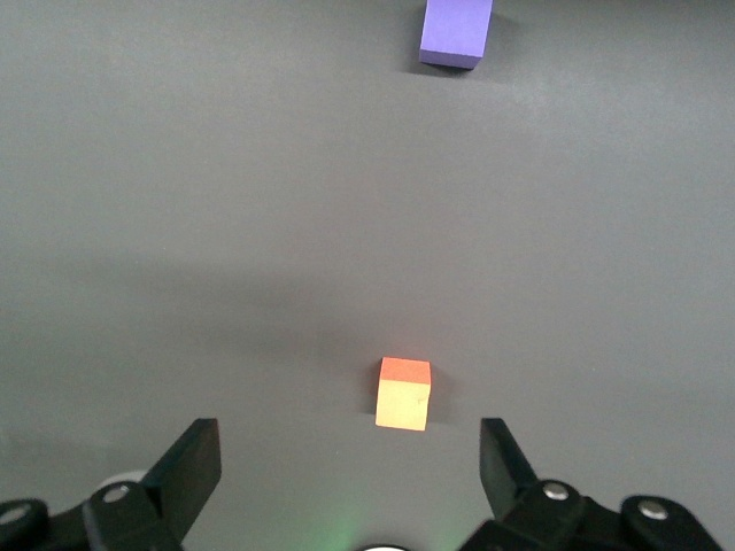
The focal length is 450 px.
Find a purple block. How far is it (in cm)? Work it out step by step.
Location: (455, 23)
Edge pixels: (424, 26), (485, 35)
Size in the image = √((485 - 424)² + (35 - 26)²) = 62 px
True size ≈ 6.0 cm
Depth = focal length × true size / size in the image = 450 × 6.0 / 62 = 43.5 cm
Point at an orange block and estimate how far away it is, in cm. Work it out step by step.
Location: (404, 389)
Edge pixels: (400, 427), (407, 360)
Size in the image = √((407 - 400)² + (427 - 360)²) = 67 px
True size ≈ 8.2 cm
Depth = focal length × true size / size in the image = 450 × 8.2 / 67 = 55.1 cm
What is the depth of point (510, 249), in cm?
52.7
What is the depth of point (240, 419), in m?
0.614
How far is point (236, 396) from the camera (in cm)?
60.6
